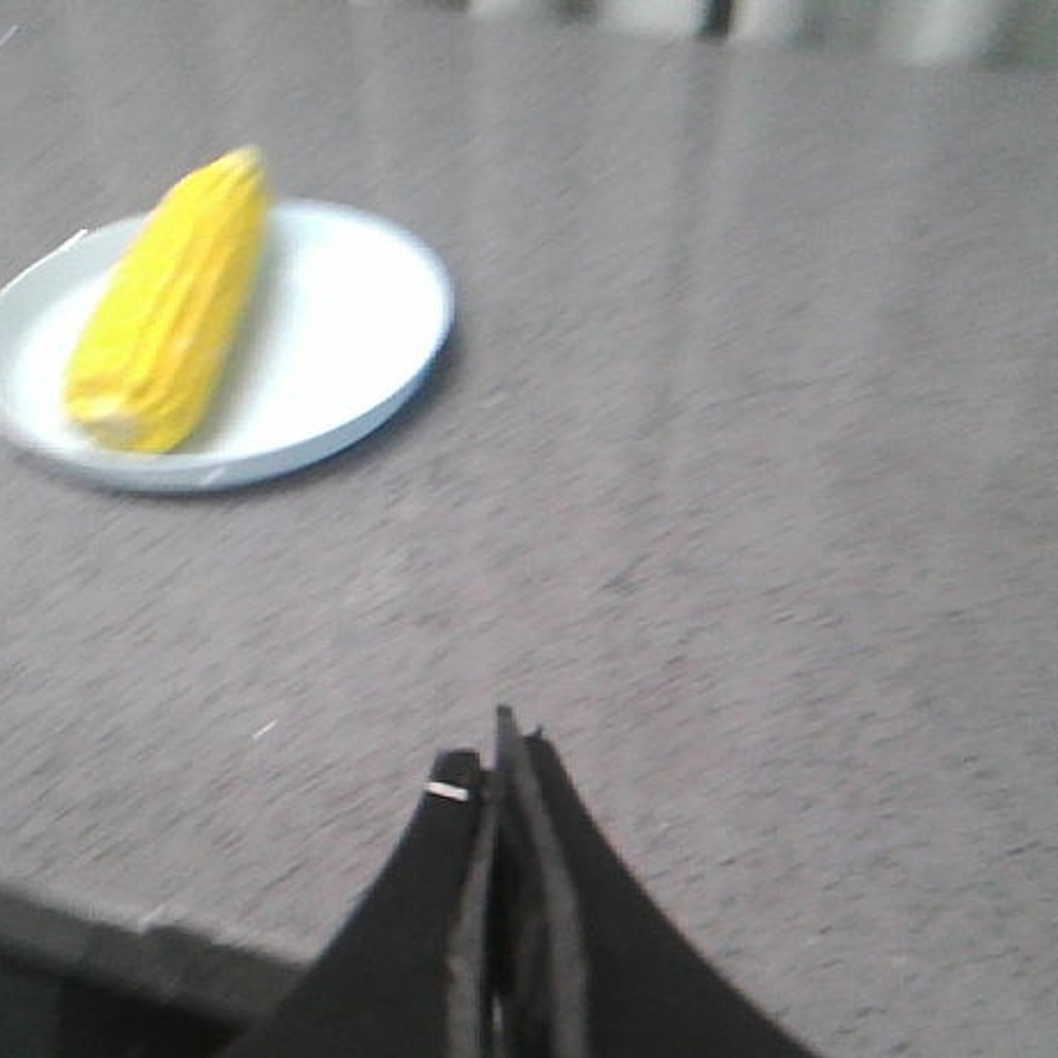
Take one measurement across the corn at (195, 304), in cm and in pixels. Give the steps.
Real size ≈ 4.9 cm
Opposite edges: (116, 269), (239, 324)
Apparent size = sqrt((239 - 116)^2 + (324 - 269)^2) = 135 px
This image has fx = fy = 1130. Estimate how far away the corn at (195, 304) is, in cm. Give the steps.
Distance = focal length * real size / apparent size = 1130 * 4.9 / 135 = 41.0 cm
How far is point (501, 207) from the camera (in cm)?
56.7
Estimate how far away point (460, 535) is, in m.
0.39
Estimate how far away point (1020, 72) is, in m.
0.68
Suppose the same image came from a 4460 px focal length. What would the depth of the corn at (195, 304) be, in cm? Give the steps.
Distance = focal length * real size / apparent size = 4460 * 4.9 / 135 = 161.9 cm
